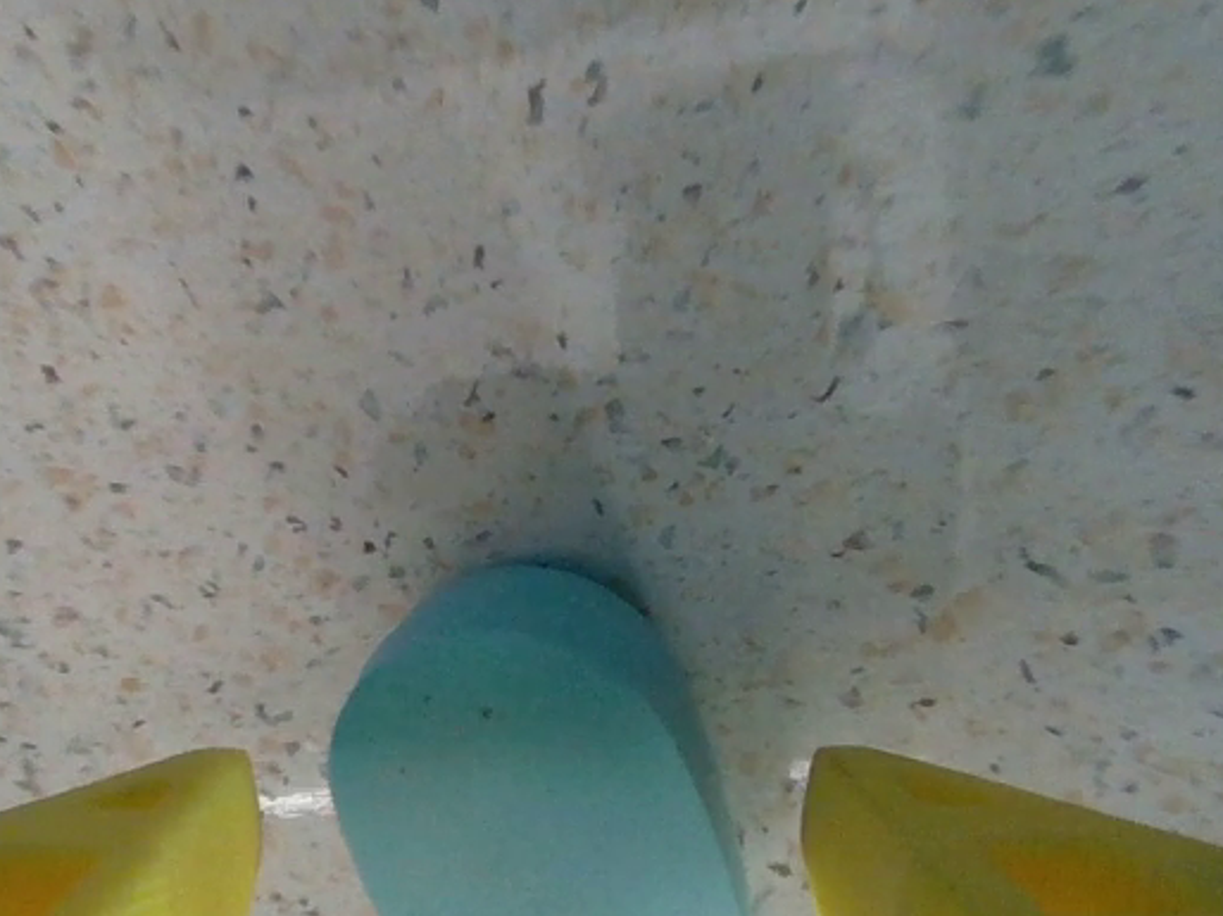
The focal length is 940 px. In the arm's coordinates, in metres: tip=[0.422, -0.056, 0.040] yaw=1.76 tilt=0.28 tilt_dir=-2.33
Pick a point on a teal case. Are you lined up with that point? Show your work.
Teal case: pixel (536, 824)
Spot straight below the gripper: (529, 795)
Gap right in the picture ≈ 0.000 m
Gap up in the picture ≈ -0.003 m
Picture right, in the arm's axes = (cos(yaw), sin(yaw)) = (cos(1.76), sin(1.76)) = (-0.188, 0.982)
Picture up, in the arm's axes = (-sin(yaw), cos(yaw)) = (-0.982, -0.188)
Move = gap right * picture right + gap up * picture up = 0.000 * (-0.188, 0.982) + (-0.003) * (-0.982, -0.188) = (0.003, 0.001) m
New position = tip + move = (0.422, -0.056) + (0.003, 0.001) = (0.425, -0.055) m
Distance to move = sqrt(0.003^2 + 0.001^2) = 0.003 m
Lined up (within 0.02 m)? 0.003 < 0.02, so yes
